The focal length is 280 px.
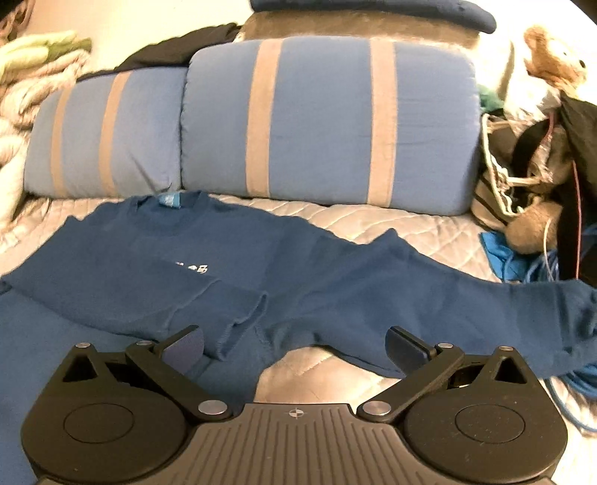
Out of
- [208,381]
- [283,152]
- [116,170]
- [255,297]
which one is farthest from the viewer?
[116,170]

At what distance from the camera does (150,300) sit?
259mm

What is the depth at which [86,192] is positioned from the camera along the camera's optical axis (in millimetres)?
553

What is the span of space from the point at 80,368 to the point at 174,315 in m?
0.183

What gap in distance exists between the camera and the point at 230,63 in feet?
1.381

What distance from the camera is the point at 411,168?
16.51 inches

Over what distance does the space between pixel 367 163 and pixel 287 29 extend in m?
0.376

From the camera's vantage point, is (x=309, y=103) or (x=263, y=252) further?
(x=309, y=103)

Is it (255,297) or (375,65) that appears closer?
(255,297)

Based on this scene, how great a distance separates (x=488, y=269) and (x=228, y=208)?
1.376 feet

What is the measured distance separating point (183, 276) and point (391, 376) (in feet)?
0.753

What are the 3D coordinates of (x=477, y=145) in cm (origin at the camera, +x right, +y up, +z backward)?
(31.2, 19.9, -37.8)

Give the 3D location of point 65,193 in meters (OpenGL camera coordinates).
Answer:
(-0.629, 0.185, -0.553)

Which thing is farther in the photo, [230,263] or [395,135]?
[395,135]

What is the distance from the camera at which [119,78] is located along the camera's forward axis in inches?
17.83

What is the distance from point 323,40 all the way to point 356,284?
439 mm

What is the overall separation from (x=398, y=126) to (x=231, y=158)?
0.298 meters

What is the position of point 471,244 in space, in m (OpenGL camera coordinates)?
(0.273, 0.026, -0.376)

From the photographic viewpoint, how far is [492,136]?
1.215 feet

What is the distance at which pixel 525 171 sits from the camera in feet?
1.053

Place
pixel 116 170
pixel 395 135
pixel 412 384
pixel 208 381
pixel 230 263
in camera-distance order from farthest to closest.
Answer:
pixel 116 170, pixel 395 135, pixel 230 263, pixel 208 381, pixel 412 384

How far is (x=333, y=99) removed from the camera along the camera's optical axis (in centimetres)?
40.4

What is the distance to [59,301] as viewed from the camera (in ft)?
0.868
